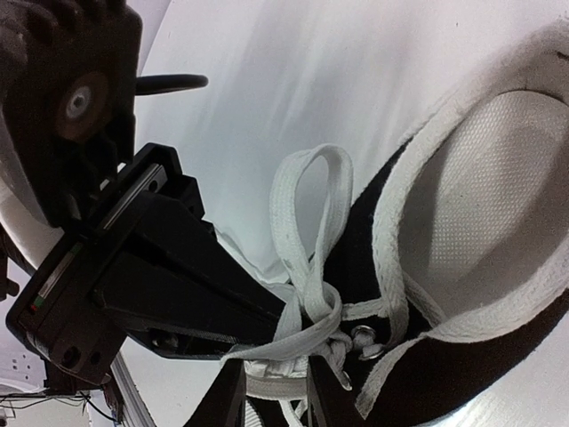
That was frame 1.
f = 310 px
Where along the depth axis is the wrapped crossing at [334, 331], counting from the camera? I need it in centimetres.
9 cm
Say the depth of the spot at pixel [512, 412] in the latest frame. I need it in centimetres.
8 cm
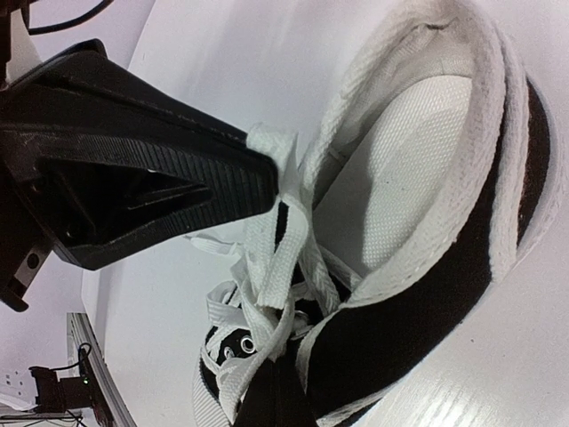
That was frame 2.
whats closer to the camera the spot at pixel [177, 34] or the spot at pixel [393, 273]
The spot at pixel [393, 273]
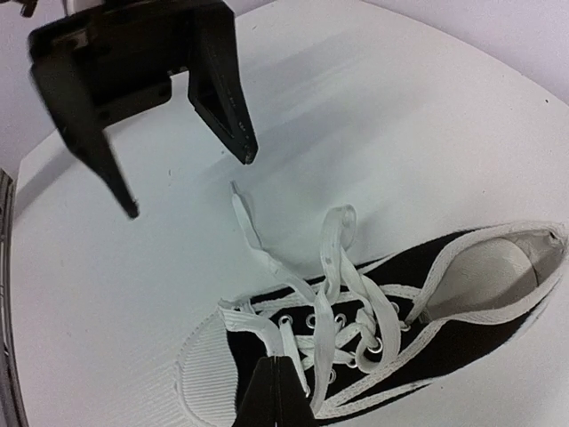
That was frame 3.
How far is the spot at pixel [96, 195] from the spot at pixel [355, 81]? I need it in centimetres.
33 cm
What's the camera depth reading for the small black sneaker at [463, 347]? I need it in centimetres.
11 cm
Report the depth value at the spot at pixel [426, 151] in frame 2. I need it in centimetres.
9 cm
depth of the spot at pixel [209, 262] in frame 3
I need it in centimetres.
24 cm
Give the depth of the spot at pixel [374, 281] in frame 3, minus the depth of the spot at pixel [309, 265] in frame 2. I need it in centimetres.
5 cm
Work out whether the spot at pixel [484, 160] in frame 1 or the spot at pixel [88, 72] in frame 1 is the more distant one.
The spot at pixel [484, 160] in frame 1
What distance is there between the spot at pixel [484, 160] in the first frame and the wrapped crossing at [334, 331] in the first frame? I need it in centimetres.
7 cm
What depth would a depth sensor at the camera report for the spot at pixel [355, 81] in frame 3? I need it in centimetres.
32 cm
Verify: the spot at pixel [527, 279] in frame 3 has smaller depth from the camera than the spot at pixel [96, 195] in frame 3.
Yep
